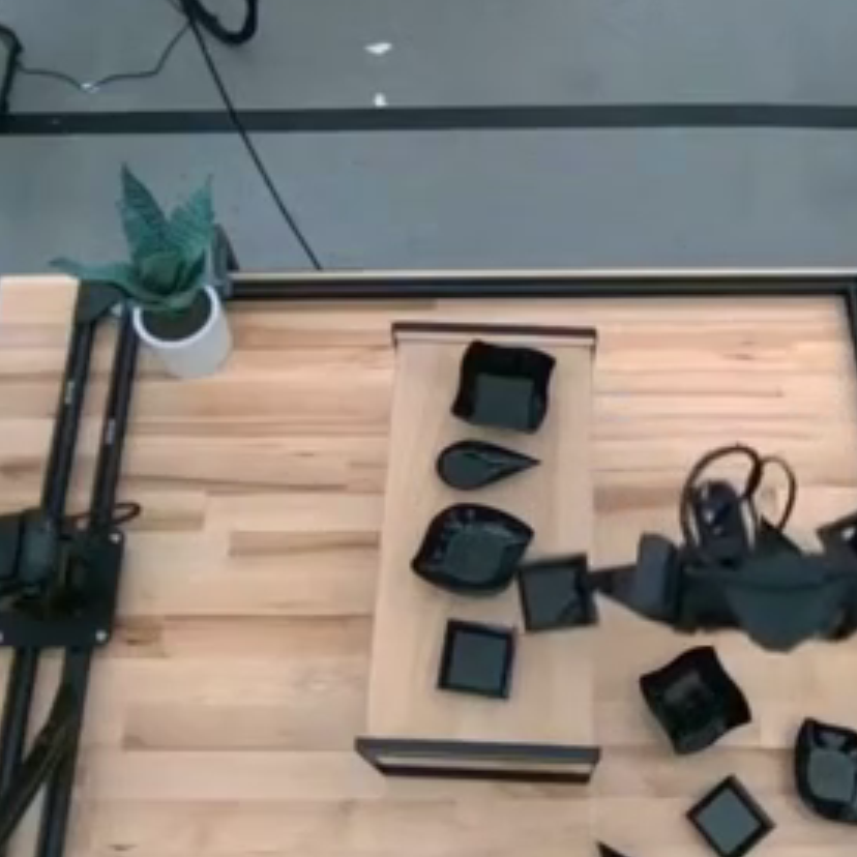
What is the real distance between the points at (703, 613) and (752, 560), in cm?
5.4
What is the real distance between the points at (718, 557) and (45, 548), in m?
0.609
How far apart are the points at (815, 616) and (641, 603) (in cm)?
11.8
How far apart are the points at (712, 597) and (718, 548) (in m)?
0.037
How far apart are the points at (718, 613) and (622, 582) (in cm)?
8.3
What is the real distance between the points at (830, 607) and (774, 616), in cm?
3.5
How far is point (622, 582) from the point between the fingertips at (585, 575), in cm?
4.0
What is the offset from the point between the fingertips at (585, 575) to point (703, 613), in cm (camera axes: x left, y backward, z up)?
-8.1, 7.3, -1.7
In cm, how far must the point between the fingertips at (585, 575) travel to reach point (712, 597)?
11.8
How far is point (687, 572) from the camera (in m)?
0.748
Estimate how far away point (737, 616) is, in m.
0.728
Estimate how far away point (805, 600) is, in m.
0.635
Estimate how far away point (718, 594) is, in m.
0.732
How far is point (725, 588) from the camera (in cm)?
73.0
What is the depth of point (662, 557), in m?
0.692
